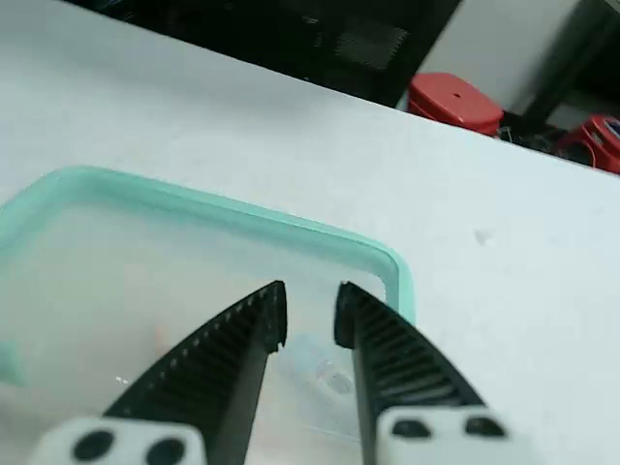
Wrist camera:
What depth would a depth sensor at the camera report for the point at 137,154, in mm?
296
The point at 26,179: more than 100mm from the lens or not?
yes
Check which of the point at 41,284 and the point at 510,301 is farther from the camera.
point at 510,301
Is the point at 599,376 located more distant from the camera compared to the point at 496,261?
no
The point at 502,193 is how far from the camera, in mm?
403
I need the actual distance from the point at 496,261 to the point at 26,179, not the on-screen one. Report lengths in mm.
321
